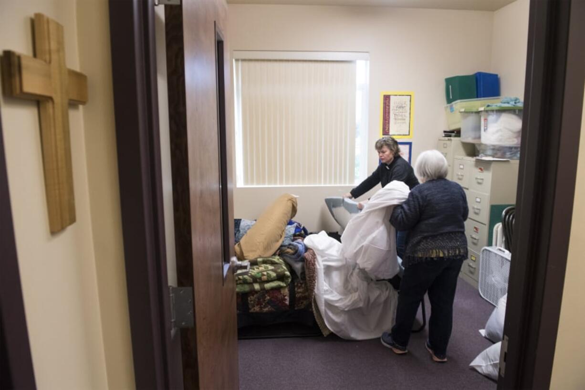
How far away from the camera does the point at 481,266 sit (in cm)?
329

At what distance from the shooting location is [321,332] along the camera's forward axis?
274 centimetres

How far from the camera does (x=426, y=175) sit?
2264 millimetres

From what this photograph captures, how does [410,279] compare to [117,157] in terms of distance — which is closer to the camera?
[117,157]

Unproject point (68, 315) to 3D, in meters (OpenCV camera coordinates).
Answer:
(-0.41, 0.22, 0.70)

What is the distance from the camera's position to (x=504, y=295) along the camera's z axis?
292 centimetres

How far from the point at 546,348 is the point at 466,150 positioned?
3.25 metres

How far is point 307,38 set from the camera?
150 inches

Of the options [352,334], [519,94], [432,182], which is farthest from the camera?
[519,94]

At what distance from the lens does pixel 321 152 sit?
159 inches

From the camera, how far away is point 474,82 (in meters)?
3.90

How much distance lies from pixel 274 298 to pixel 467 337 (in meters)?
1.40

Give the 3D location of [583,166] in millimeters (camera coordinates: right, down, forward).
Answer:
(693, -68, 902)

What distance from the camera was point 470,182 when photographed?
3643 millimetres

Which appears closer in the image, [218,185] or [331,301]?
[218,185]

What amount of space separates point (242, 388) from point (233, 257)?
3.43 feet

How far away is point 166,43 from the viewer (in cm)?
82

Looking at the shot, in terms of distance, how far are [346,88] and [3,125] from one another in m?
3.73

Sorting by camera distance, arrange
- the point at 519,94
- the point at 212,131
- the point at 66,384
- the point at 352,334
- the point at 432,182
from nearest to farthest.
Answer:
1. the point at 66,384
2. the point at 212,131
3. the point at 432,182
4. the point at 352,334
5. the point at 519,94

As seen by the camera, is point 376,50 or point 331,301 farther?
point 376,50

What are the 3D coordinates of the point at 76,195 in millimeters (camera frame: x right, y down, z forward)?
(-413, 2, 724)

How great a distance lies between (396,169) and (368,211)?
85 cm

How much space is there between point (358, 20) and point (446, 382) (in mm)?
3317
